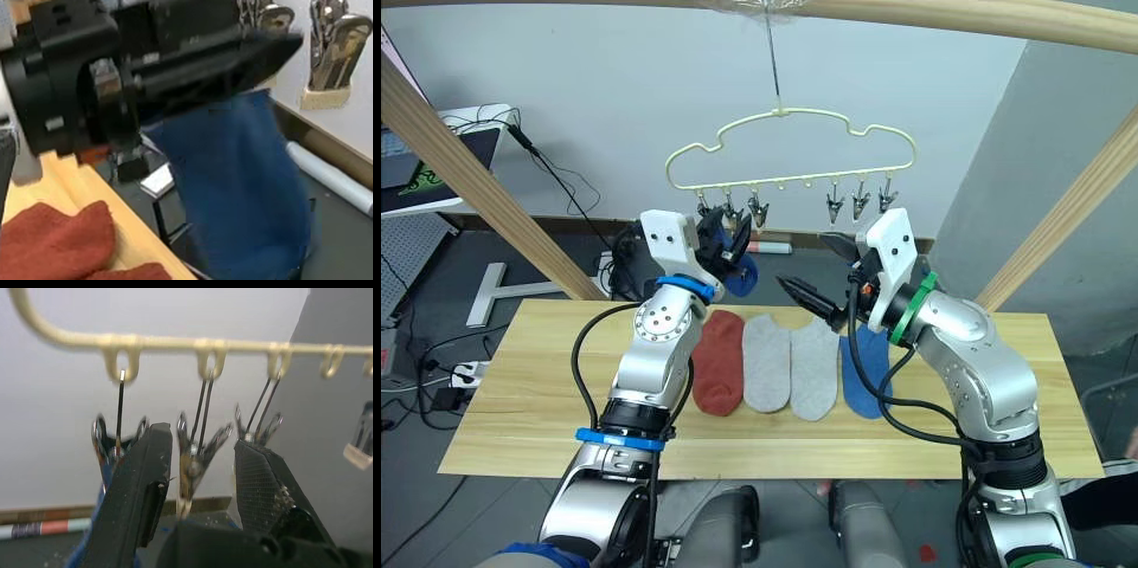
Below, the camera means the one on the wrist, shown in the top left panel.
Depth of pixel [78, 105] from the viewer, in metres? approx. 0.199 m
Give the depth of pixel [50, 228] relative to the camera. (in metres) approx. 0.441 m
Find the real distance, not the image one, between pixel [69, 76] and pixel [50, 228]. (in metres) approx. 0.272 m
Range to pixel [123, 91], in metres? approx. 0.196 m
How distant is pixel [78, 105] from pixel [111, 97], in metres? approx. 0.013 m
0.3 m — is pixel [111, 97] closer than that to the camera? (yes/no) yes
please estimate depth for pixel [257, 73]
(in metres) approx. 0.215 m
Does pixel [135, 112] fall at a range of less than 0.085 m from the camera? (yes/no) no
